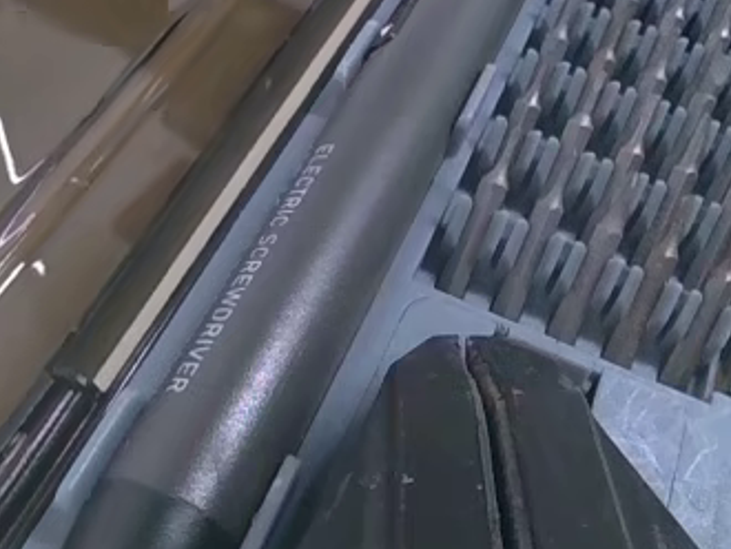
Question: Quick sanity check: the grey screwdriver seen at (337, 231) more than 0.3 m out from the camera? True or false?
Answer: false

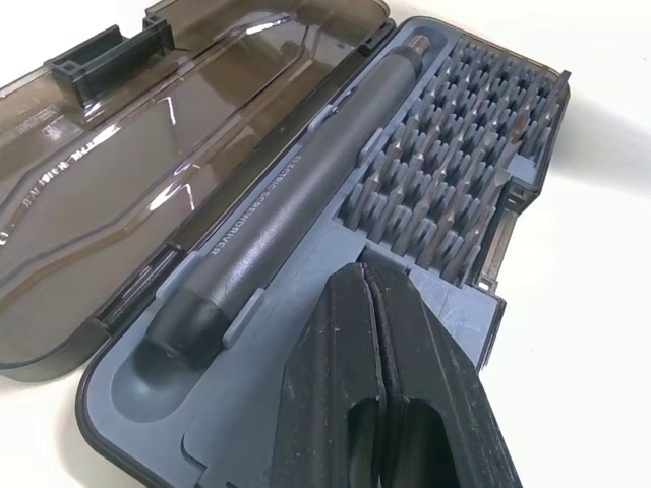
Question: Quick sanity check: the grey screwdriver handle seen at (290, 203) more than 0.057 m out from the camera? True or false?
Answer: true

